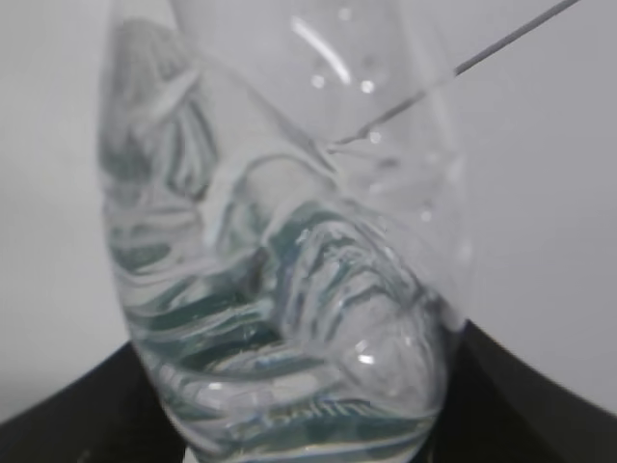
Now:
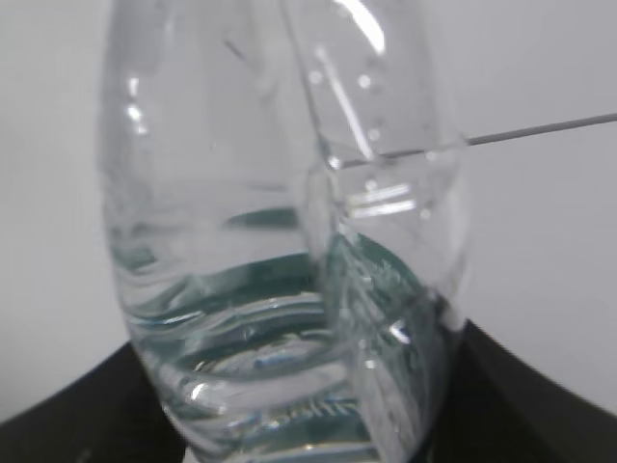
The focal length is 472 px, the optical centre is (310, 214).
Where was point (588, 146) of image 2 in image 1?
out of view
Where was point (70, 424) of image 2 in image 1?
on the gripper
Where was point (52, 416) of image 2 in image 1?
on the gripper
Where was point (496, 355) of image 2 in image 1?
on the gripper
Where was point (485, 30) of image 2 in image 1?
out of view
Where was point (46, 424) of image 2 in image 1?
on the gripper
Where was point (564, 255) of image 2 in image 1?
out of view
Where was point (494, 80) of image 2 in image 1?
out of view
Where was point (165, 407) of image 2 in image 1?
on the gripper
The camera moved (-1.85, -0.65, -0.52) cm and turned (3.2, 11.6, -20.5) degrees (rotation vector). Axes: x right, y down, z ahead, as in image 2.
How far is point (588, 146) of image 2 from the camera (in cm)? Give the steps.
In image 1: out of view, so can't triangulate
Depth by eye ≈ 33.0 cm
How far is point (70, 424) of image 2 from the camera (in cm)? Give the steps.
In image 1: it moves with the camera, so can't triangulate
Depth by eye ≈ 6.5 cm
